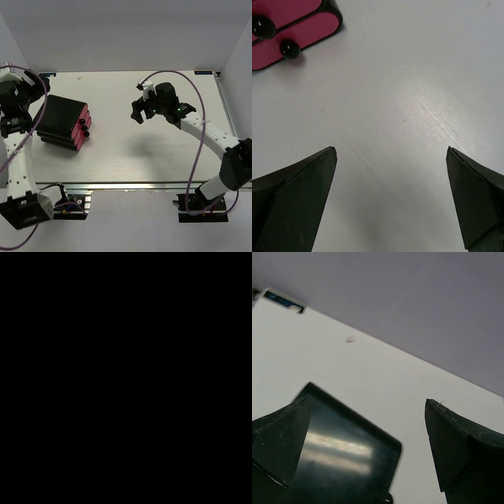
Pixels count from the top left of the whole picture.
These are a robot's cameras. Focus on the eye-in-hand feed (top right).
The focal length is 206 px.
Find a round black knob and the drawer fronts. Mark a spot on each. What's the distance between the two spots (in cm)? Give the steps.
Round black knob: pixel (261, 25), depth ≈ 26.1 cm
Drawer fronts: pixel (279, 21), depth ≈ 28.1 cm
Gap across the image ≈ 1.9 cm
Depth gap = 28.1 - 26.1 = 2.0 cm
Distance = sqrt(gap across the image^2 + depth gap^2) = sqrt(1.9^2 + 2.0^2) = 2.8 cm
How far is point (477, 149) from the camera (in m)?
0.319
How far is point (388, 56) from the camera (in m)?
0.351
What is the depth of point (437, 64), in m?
0.342
